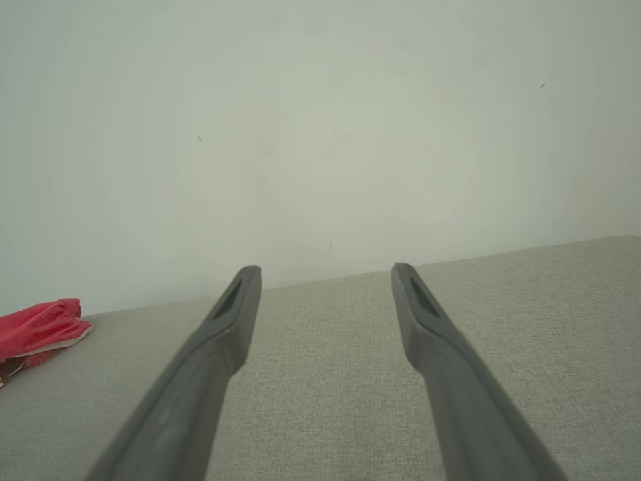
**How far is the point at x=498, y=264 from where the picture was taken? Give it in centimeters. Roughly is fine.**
41 centimeters

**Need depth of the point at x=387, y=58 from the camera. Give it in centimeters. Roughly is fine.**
52 centimeters

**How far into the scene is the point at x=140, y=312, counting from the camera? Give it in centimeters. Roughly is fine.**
54 centimeters

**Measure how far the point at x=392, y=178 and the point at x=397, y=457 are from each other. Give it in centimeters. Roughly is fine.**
46 centimeters

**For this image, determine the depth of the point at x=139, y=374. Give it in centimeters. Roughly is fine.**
36 centimeters

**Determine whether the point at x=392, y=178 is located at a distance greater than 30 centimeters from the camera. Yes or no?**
yes

